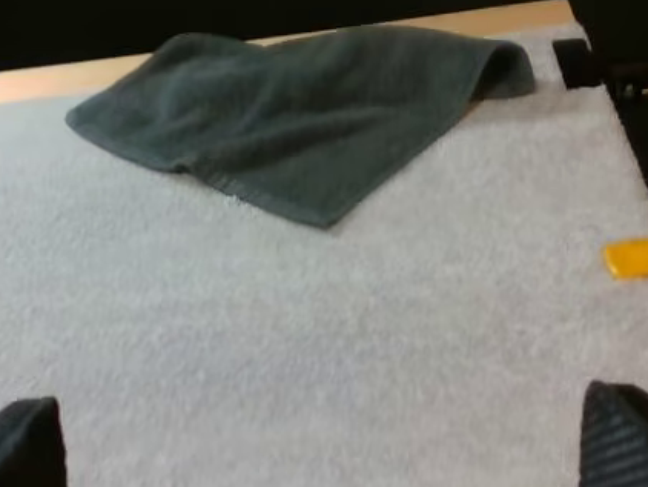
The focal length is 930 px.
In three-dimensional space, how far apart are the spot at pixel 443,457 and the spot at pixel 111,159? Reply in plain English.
Roughly 381 millimeters in a straight line.
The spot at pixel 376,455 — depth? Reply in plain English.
The camera is 493 millimeters from the spot at pixel 376,455.
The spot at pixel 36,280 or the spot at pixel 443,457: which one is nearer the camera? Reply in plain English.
The spot at pixel 443,457, it seems.
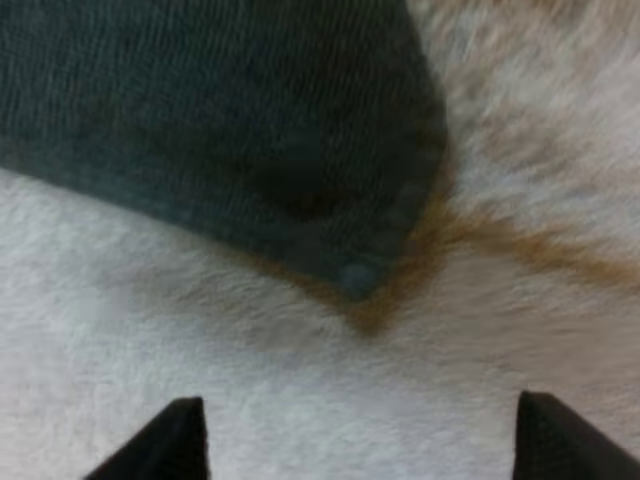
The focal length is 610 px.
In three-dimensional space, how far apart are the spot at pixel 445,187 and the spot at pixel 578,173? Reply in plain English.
Roughly 43 millimeters in a straight line.
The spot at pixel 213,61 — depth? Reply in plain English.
The camera is 176 millimeters from the spot at pixel 213,61.
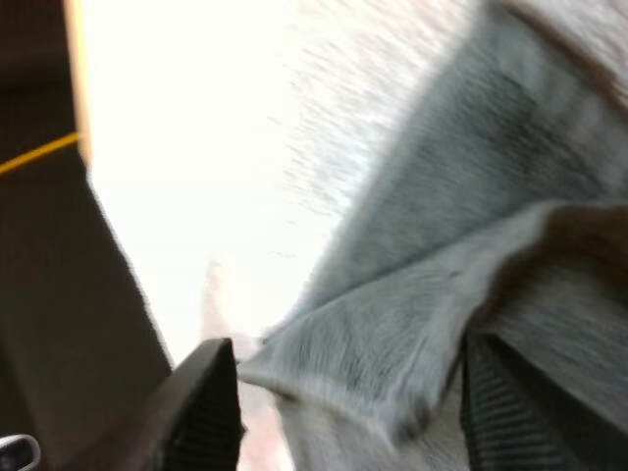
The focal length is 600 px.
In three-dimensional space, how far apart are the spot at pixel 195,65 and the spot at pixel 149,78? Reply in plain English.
Roughly 96 millimeters in a straight line.
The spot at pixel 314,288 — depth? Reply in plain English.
The camera is 287 millimeters from the spot at pixel 314,288.
